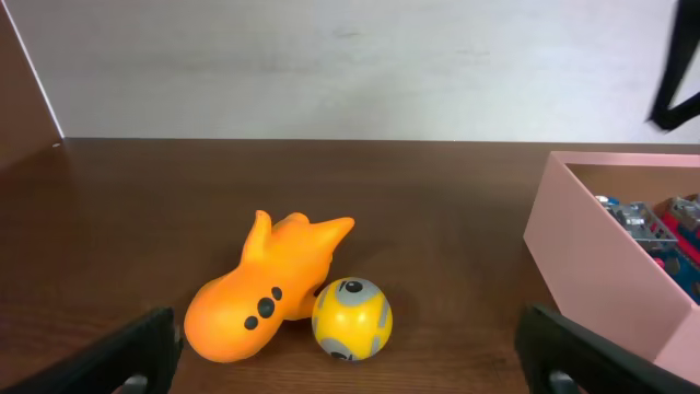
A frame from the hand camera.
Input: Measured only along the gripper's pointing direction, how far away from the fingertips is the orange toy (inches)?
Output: 4.8in
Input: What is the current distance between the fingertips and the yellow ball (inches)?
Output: 5.8in
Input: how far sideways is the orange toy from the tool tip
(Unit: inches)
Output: left 2.5in
